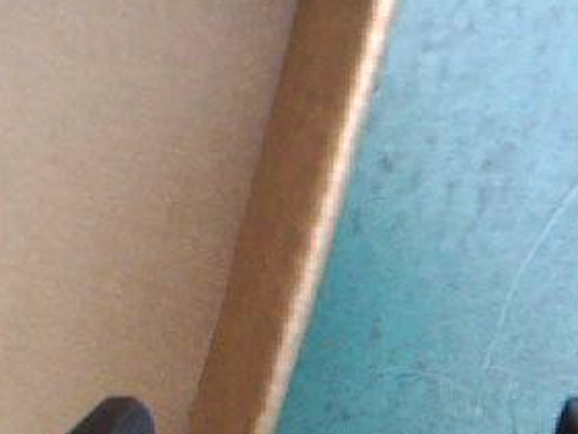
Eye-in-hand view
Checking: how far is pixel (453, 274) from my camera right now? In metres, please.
0.233 meters

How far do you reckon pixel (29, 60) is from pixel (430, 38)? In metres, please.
0.089 meters

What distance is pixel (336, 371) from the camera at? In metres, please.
0.235 meters

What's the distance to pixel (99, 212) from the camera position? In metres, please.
0.229 meters

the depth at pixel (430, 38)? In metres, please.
0.227 meters

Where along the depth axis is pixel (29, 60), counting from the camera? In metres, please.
0.225 meters

